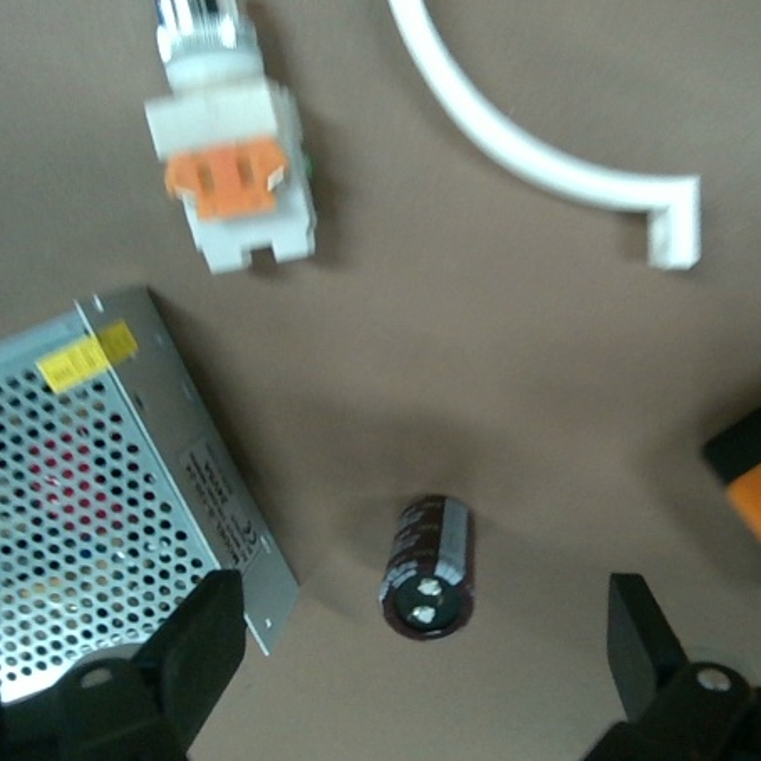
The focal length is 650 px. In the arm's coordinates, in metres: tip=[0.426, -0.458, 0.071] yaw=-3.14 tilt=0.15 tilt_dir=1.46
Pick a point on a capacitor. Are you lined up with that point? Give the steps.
Capacitor: pixel (429, 564)
Where the gripper would land: (436, 526)
Gap right in the picture ≈ -0.002 m
Gap up in the picture ≈ -0.005 m
Picture right, in the arm's axes = (cos(yaw), sin(yaw)) = (cos(-3.14), sin(-3.14)) = (-1.000, -0.002)
Picture up, in the arm's axes = (-sin(yaw), cos(yaw)) = (0.002, -1.000)
Move = gap right × picture right + gap up × picture up = -0.002 × (-1.000, -0.002) + (-0.005) × (0.002, -1.000) = (0.002, 0.005) m
Goal = tip + move = (0.426, -0.458) + (0.002, 0.005) = (0.428, -0.453) m
Distance to move = √(0.002² + 0.005²) = 0.005 m
Lined up (within 0.02 m)? 0.005 < 0.02, so yes
